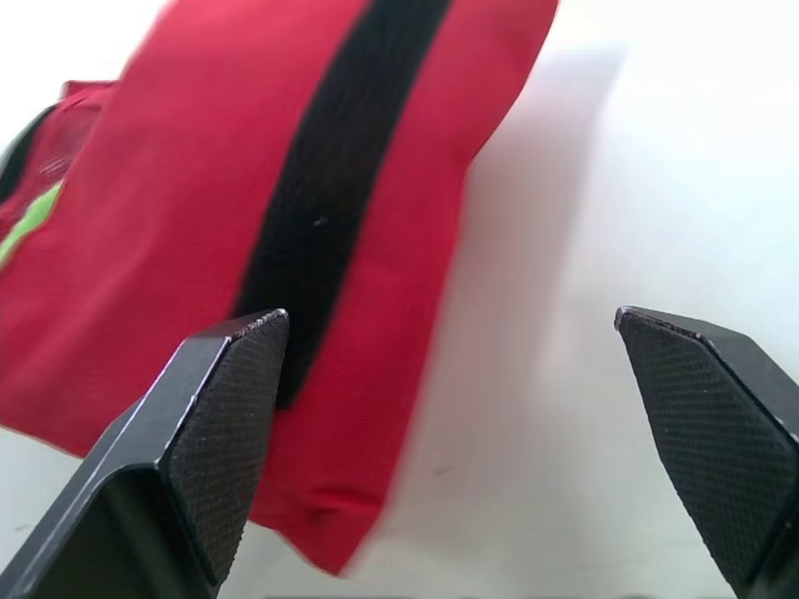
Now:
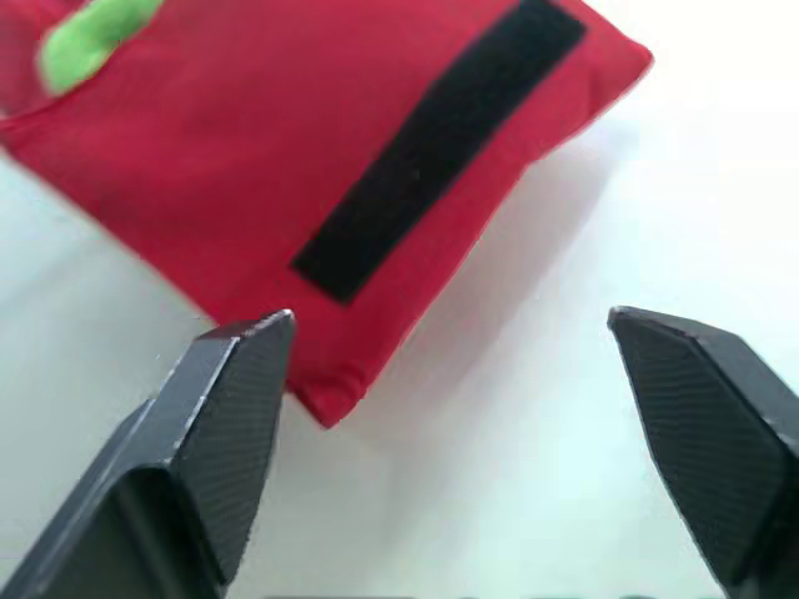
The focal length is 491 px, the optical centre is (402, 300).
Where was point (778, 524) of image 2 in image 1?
on the gripper
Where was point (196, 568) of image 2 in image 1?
on the gripper
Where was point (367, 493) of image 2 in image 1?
out of view
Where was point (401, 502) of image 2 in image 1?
out of view
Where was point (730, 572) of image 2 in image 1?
on the gripper
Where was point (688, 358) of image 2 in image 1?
on the gripper
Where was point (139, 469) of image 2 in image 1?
on the gripper
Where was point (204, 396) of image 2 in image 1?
on the gripper
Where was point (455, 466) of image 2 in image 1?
out of view
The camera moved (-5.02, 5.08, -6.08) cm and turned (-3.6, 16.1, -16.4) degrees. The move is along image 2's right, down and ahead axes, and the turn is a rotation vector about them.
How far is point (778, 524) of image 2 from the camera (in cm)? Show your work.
In image 1: it moves with the camera, so can't triangulate
Estimated depth ≈ 6.0 cm
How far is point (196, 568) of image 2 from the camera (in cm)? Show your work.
In image 1: it moves with the camera, so can't triangulate
Estimated depth ≈ 6.4 cm
